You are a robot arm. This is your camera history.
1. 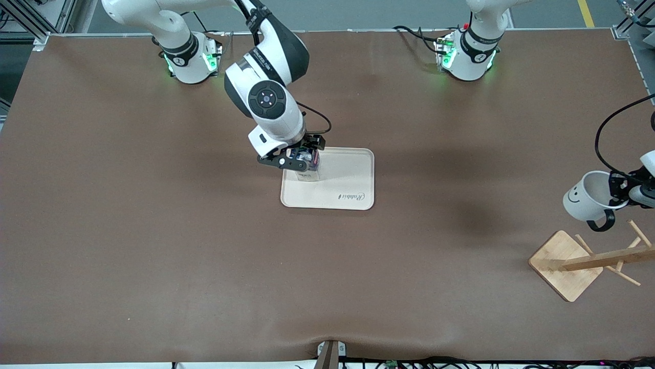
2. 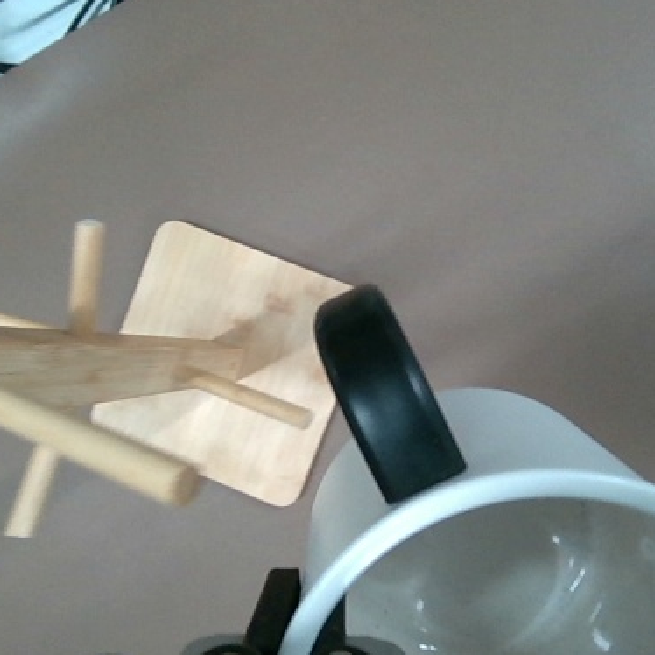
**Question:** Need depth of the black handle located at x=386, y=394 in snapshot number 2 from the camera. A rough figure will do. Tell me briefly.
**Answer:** Somewhere near 12cm.

